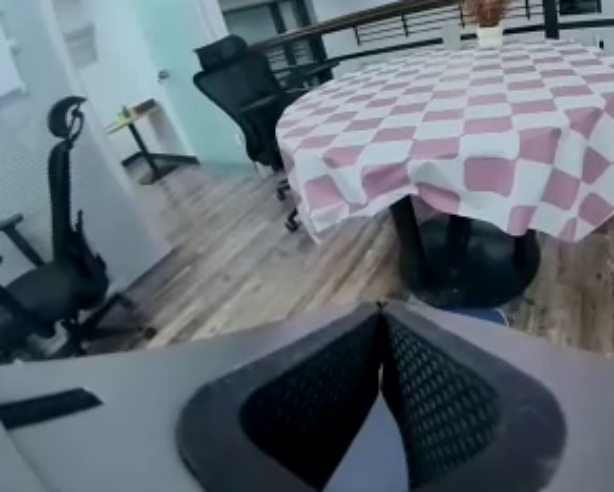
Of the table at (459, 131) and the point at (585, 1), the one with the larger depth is the point at (585, 1).
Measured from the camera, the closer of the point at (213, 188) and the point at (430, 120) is the point at (430, 120).
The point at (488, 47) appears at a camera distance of 0.80 metres.
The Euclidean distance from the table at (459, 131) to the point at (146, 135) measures 4.22 metres.
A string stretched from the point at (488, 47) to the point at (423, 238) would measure 0.82 metres.
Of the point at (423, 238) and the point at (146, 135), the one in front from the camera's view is the point at (423, 238).
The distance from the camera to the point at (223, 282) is 1.71 metres.
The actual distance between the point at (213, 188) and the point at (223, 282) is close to 1.27 metres.
